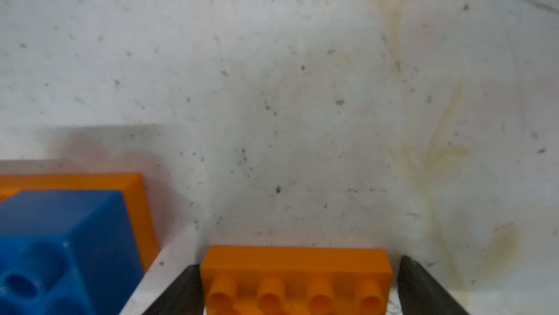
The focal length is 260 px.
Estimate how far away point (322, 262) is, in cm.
8.9
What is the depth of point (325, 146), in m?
0.081
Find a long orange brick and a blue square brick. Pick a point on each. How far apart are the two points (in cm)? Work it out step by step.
Long orange brick: pixel (297, 300), depth ≈ 8.9 cm
Blue square brick: pixel (53, 244), depth ≈ 5.9 cm
Gap across the image ≈ 6.3 cm
Depth gap = 8.9 - 5.9 = 3.0 cm
Total distance = √(gap across the image² + depth gap²) = √(6.3² + 3.0²) = 7.0 cm
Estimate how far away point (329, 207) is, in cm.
8.8
